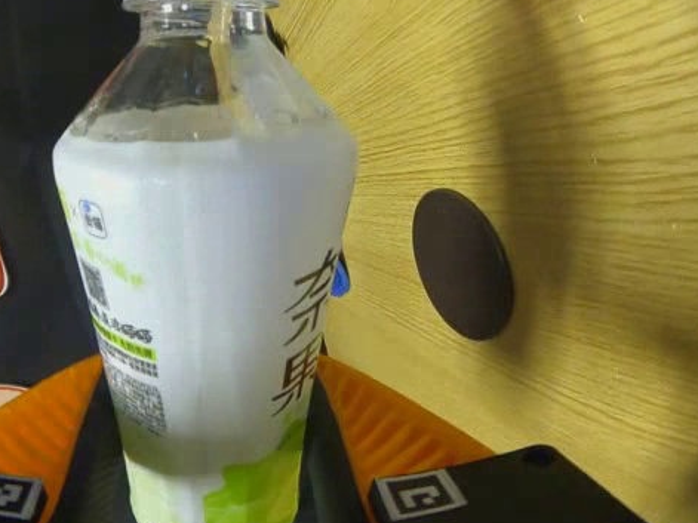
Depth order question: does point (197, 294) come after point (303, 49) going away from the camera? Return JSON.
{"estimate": false}
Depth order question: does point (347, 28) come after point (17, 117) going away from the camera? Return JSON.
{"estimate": false}
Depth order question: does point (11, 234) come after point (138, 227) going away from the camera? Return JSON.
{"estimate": true}
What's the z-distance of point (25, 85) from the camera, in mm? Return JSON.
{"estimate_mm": 439}
